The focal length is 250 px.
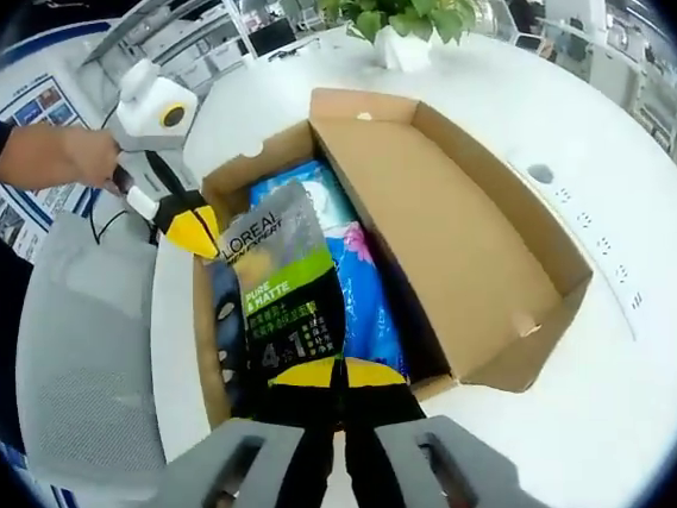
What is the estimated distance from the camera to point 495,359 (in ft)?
0.360

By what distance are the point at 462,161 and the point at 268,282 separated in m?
0.243

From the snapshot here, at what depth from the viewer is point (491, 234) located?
0.186 m

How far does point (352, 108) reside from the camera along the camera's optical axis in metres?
0.276

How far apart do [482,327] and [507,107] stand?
0.426 meters

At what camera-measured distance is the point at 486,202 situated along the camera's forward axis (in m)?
0.218

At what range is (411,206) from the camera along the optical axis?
0.603ft

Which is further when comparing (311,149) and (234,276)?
(311,149)

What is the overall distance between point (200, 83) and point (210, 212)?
93.96 inches

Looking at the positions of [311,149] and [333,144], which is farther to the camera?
[311,149]

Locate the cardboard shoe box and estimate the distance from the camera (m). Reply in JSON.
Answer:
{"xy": [477, 227], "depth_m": 0.187}

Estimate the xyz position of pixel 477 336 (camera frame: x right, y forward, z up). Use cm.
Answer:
(7.8, 12.1, -4.7)

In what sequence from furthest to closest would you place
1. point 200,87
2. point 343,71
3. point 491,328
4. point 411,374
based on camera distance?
point 200,87
point 343,71
point 411,374
point 491,328

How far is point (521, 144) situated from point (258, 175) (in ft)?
1.238

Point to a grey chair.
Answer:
(85, 347)

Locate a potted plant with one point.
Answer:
(400, 8)

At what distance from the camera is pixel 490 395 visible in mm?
155

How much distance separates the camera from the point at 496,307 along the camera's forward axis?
0.448 ft

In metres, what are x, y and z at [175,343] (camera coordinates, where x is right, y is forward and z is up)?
(-0.217, 0.269, -0.121)

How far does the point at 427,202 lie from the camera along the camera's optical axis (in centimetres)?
19.3
